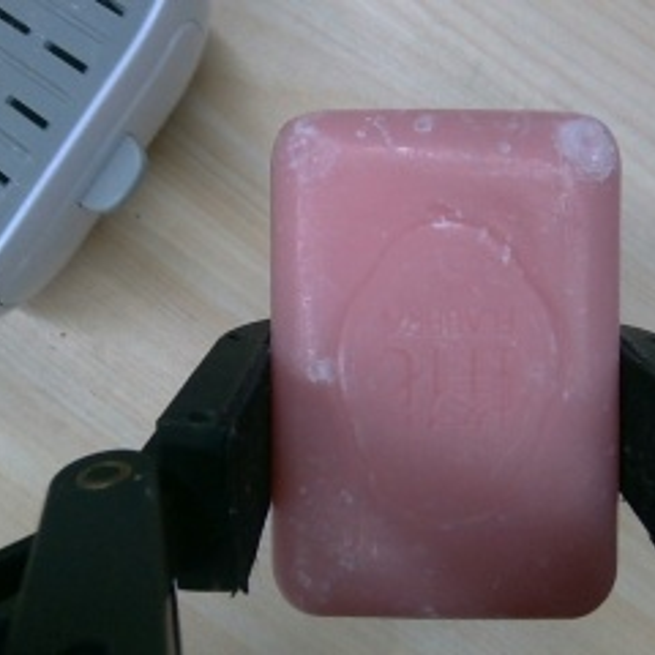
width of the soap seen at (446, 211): 50 millimeters
